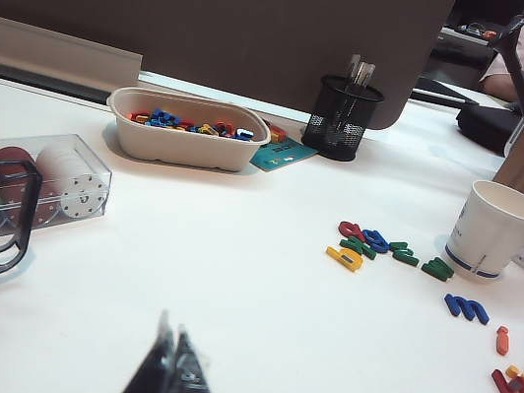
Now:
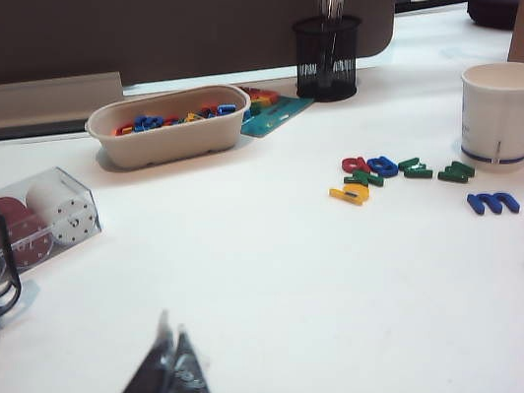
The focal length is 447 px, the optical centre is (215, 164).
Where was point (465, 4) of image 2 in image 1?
[457, 111]
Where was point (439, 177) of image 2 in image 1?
[422, 268]
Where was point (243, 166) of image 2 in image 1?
[247, 195]
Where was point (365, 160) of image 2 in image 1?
[361, 229]
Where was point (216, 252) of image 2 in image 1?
[216, 274]
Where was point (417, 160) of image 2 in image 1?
[405, 244]
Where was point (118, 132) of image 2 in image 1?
[133, 117]
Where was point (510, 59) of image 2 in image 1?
[497, 180]
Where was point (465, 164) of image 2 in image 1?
[446, 264]
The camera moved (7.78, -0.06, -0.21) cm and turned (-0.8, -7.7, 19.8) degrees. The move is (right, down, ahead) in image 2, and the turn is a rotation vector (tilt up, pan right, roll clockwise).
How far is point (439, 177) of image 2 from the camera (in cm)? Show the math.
Same point in image 1: (422, 268)
Lens distortion: small
With the camera's turn undone = (422, 268) rotated by (0.8, 7.7, -19.8) degrees = (523, 177)
Parallax in x = 523 − 439 = 84 px
Pixels from centre = 523 − 215 = 308 px
Depth = (focal length × move right − pixels from centre × move ahead) ÷ parallax = (447 × 7.78 − 308 × (-0.21)) ÷ 84 = (3477.66 − (-64.68)) ÷ 84 = 3542.34 ÷ 84 = 42.2 cm
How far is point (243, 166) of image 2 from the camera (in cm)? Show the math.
Same point in image 1: (247, 195)
Lens distortion: small
With the camera's turn undone = (247, 195) rotated by (0.8, 7.7, -19.8) degrees = (315, 166)
Parallax in x = 315 − 243 = 72 px
Pixels from centre = 315 − 215 = 100 px
Depth = (focal length × move right − pixels from centre × move ahead) ÷ parallax = (447 × 7.78 − 100 × (-0.21)) ÷ 72 = (3477.66 − (-21)) ÷ 72 = 3498.66 ÷ 72 = 48.6 cm
